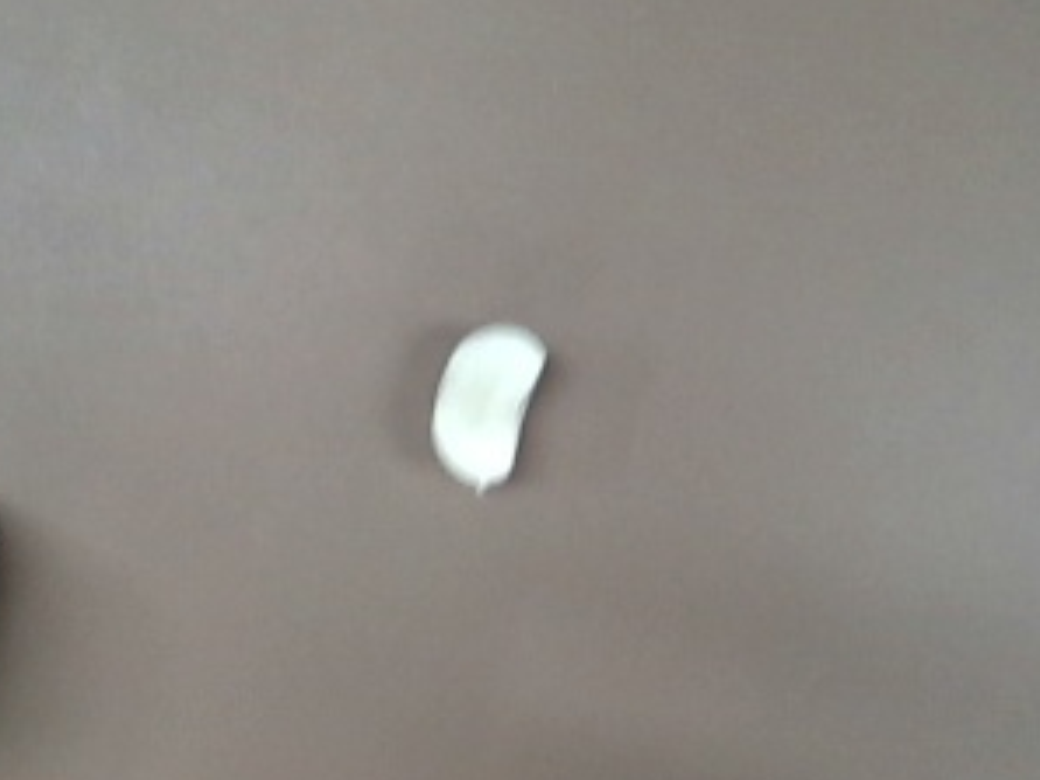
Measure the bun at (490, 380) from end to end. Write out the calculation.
Real size ≈ 7.3 cm
Endpoints: (459, 483), (508, 322)
Size in the image = √((508 - 459)² + (483 - 322)²) = 168 px
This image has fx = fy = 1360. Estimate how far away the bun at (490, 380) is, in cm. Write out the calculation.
Distance from the camera = focal length · real size / size in the image = 1360 · 7.3 / 168 = 59.1 cm
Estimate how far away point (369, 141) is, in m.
0.584
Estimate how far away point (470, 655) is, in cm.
61.6
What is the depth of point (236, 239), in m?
0.591
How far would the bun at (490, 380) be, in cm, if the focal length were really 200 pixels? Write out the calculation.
Distance from the camera = focal length · real size / size in the image = 200 · 7.3 / 168 = 8.7 cm
